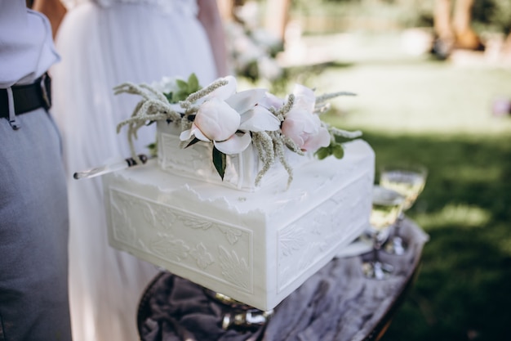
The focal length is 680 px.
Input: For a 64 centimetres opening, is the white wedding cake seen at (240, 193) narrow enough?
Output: Yes
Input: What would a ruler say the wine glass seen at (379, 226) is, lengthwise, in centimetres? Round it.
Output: 17
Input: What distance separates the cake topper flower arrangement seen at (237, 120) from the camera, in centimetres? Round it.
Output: 96
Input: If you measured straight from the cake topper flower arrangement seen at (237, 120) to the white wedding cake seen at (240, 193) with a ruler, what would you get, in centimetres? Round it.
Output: 12
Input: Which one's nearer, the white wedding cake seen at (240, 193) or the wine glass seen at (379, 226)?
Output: white wedding cake
